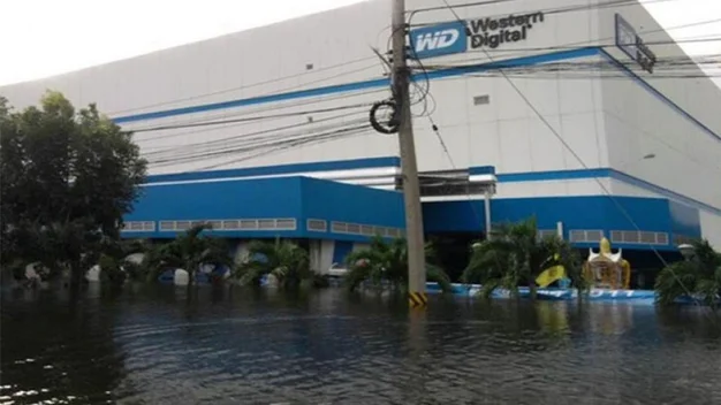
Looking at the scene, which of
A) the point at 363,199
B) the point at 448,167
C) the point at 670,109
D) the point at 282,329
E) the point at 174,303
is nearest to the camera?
the point at 282,329

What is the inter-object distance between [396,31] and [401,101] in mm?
1708

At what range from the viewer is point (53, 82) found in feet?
201

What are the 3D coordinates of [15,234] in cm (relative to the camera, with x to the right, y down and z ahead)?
(-955, 88, 1875)

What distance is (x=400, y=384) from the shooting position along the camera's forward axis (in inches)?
268

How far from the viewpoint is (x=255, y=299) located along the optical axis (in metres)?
19.6

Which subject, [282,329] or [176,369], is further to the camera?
[282,329]

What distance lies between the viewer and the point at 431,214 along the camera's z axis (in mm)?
37812

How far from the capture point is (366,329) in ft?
39.0

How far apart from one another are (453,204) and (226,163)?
20588 millimetres

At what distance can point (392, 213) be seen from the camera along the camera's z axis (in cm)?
3575

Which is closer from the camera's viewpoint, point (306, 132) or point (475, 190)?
point (475, 190)

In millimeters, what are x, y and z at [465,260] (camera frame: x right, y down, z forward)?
(6316, 3486, 40594)

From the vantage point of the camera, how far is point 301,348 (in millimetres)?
9516

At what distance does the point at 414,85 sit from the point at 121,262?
1725 centimetres

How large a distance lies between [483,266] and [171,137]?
126ft

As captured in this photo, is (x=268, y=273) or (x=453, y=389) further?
(x=268, y=273)

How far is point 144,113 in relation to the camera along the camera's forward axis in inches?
2183

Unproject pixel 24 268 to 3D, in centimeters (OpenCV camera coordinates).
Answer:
(-1227, 242, 2475)

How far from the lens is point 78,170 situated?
64.3ft

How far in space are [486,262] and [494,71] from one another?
19.5 metres

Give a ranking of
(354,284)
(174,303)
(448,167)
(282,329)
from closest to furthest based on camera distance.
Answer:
1. (282,329)
2. (174,303)
3. (354,284)
4. (448,167)

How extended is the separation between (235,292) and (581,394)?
17848 millimetres
